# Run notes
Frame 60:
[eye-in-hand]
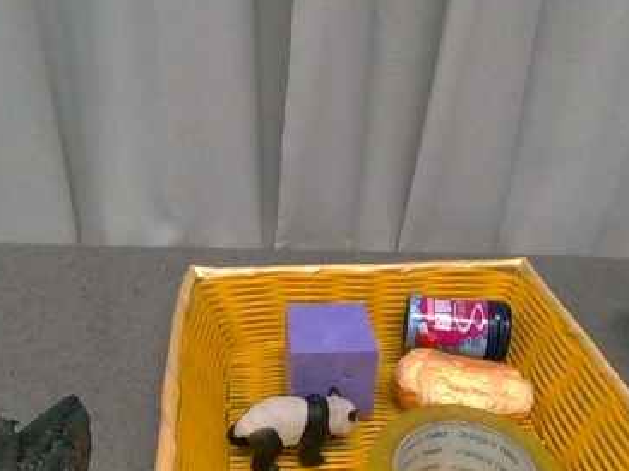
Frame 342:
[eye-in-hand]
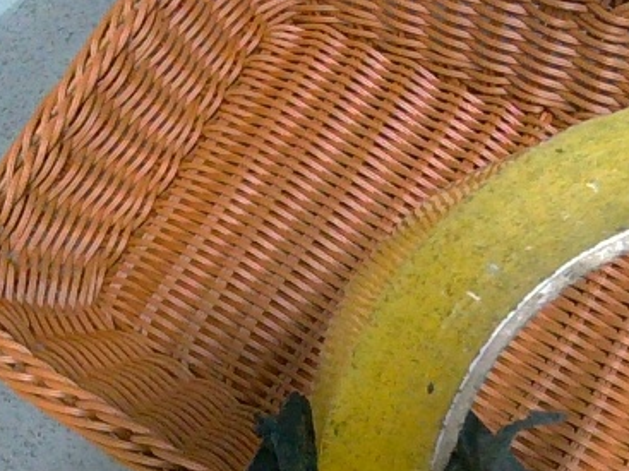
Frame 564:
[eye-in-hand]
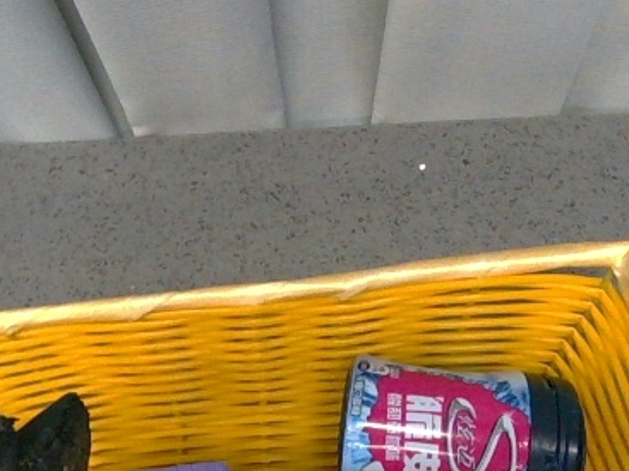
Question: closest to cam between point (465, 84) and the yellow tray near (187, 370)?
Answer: yellow tray near (187, 370)

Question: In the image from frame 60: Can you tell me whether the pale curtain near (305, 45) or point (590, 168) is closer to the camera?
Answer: pale curtain near (305, 45)

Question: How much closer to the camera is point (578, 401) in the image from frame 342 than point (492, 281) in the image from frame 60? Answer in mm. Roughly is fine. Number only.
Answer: 330

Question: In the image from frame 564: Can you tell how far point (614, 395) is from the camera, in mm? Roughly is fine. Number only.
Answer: 235

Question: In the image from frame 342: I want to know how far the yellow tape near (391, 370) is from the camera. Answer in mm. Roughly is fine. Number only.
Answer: 84

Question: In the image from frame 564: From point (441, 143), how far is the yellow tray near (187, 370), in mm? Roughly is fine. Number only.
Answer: 179

